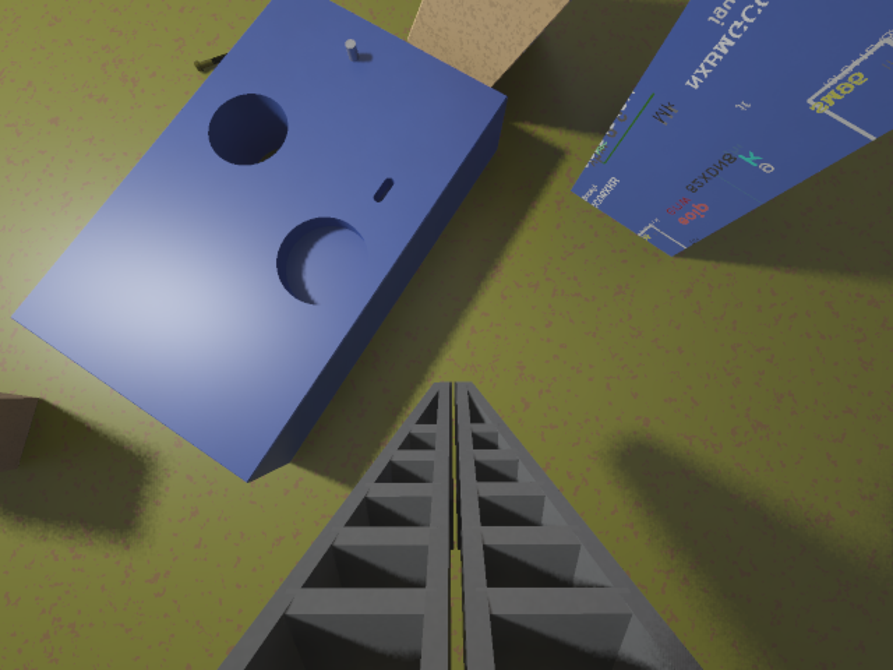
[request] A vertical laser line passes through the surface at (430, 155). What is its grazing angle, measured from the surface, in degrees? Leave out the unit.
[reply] 90
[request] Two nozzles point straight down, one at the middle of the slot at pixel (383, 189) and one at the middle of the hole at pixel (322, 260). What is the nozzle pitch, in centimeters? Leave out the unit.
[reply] 3.9
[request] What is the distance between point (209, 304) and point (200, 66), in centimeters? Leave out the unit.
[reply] 14.9
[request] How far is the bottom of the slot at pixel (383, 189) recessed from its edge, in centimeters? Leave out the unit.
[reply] 0.6
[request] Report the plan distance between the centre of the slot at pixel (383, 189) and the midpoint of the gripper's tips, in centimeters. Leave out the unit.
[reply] 8.9
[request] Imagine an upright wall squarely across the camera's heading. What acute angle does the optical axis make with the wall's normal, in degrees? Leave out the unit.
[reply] 82
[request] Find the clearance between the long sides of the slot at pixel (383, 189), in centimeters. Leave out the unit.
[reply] 0.4
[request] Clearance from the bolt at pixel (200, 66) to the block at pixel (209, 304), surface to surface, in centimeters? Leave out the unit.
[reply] 3.5
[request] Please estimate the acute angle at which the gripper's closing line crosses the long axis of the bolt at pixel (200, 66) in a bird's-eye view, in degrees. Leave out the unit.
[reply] 21
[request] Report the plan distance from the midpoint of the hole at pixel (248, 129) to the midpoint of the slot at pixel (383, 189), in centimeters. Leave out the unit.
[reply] 6.5
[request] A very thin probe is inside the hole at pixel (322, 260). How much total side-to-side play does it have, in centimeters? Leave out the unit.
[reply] 3.7
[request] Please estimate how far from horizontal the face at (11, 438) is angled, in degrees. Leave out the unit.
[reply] 90
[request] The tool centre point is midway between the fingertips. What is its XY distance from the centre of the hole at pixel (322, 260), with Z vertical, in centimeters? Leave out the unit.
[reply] 7.5
